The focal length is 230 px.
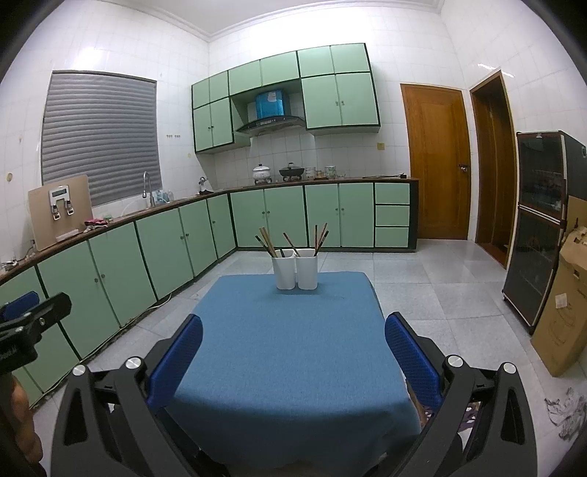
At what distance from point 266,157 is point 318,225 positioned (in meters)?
1.253

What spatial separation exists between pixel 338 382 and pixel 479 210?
295.8 centimetres

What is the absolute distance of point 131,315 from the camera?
132.8cm

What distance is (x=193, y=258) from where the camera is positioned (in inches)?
80.13

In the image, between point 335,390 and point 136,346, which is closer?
point 335,390

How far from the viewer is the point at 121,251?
4.186 ft

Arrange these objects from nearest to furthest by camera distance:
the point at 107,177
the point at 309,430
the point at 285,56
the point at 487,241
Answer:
the point at 309,430 → the point at 107,177 → the point at 285,56 → the point at 487,241

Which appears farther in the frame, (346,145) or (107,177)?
(346,145)

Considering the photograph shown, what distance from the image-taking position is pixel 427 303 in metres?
1.341

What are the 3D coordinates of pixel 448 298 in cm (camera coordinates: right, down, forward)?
(113.3, 35.9, 133.7)

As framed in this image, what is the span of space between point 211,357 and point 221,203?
7.416 feet

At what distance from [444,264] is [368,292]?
1689 mm

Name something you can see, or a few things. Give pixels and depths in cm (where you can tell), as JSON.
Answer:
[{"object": "white pot", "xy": [261, 173], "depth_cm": 260.6}, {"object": "wooden door", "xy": [435, 161], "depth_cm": 224.1}, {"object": "cardboard box", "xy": [561, 308]}, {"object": "blue tablecloth", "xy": [286, 352], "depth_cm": 48.2}, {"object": "blue box", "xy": [270, 105], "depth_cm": 230.3}, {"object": "dark wok", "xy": [292, 171], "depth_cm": 249.8}]

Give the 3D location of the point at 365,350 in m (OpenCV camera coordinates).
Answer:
(0.164, 0.229, 0.460)

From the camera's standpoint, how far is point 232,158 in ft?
9.838

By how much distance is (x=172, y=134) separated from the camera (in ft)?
7.270

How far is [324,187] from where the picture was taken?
2.259 meters

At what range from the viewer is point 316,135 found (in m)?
2.519
